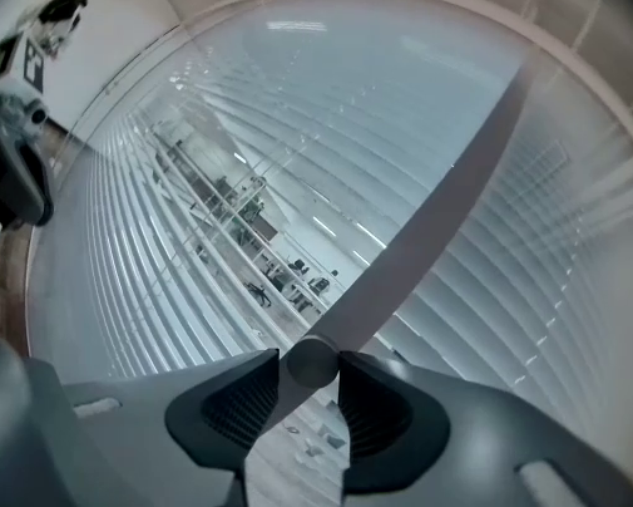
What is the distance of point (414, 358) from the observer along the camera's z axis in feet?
0.42

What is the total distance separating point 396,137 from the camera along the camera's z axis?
7.34 inches

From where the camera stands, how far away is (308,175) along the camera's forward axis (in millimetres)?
195

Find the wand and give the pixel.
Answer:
(415, 240)

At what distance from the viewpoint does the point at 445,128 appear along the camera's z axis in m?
0.18

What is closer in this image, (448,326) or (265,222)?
(448,326)

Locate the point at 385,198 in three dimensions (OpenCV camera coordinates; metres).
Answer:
(0.064, -0.051, 0.168)

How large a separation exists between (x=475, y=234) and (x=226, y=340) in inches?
9.72

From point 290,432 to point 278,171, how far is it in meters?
0.25

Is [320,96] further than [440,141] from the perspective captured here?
Yes

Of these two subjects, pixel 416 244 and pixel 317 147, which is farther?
pixel 317 147

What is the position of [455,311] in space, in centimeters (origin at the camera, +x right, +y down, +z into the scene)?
(11.0, 4.5, 12.7)

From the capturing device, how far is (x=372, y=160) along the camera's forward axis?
0.603ft

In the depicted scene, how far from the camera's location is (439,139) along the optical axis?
0.571 feet

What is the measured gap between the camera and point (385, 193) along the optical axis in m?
0.17

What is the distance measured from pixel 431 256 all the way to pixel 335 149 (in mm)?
153

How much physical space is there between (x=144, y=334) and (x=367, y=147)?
13.54 inches

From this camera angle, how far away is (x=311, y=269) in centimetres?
16.4
